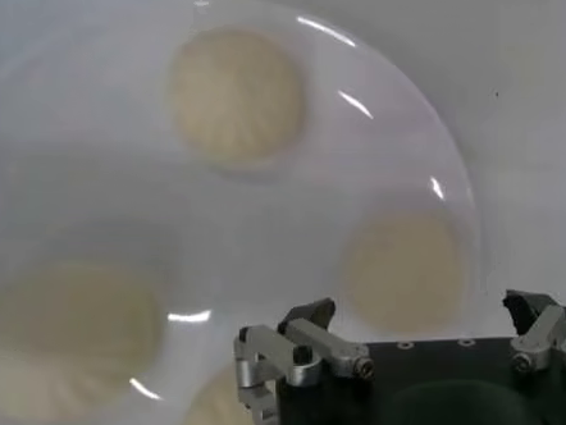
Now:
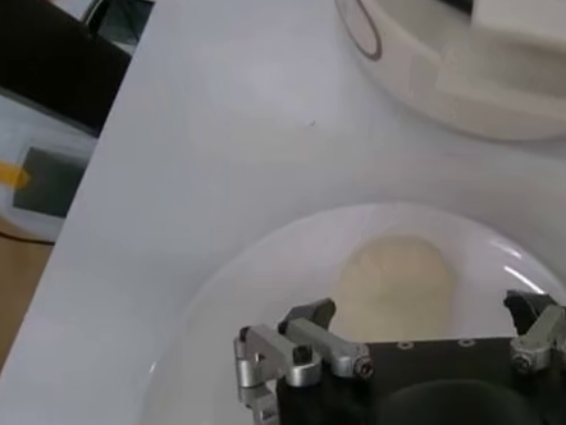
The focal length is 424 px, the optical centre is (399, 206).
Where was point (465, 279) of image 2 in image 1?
[323, 81]
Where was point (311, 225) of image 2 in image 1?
[136, 21]
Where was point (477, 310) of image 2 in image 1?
[338, 112]
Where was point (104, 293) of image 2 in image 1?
out of view
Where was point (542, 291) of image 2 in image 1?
[400, 91]
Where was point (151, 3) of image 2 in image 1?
out of view
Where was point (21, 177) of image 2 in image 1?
out of view
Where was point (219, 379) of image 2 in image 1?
[44, 203]
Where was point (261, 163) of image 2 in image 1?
out of view
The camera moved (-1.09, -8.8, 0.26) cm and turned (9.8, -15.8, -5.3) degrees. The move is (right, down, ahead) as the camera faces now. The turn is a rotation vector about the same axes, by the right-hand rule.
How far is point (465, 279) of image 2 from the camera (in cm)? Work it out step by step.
Same point in image 1: (323, 81)
Lens distortion: small
With the camera's turn undone = (323, 81) rotated by (-9.8, 15.8, 5.3) degrees = (450, 157)
Shift in y = 157 − 279 = -122 px
Pixels from centre = 157 − 206 = -49 px
Depth = (focal length × move down − pixels from centre × move ahead) / shift = (424 × (-8.8) − (-49) × 0.26) / (-122) = (-3731.2 − (-12.74)) / (-122) = -3718.46 / (-122) = 30.5 cm
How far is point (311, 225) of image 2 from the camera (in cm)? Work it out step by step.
Same point in image 1: (136, 21)
Lens distortion: small
With the camera's turn undone = (136, 21) rotated by (-9.8, 15.8, 5.3) degrees = (298, 103)
Shift in y = 103 − 225 = -122 px
Pixels from centre = 103 − 206 = -103 px
Depth = (focal length × move down − pixels from centre × move ahead) / shift = (424 × (-8.8) − (-103) × 0.26) / (-122) = (-3731.2 − (-26.78)) / (-122) = -3704.42 / (-122) = 30.4 cm
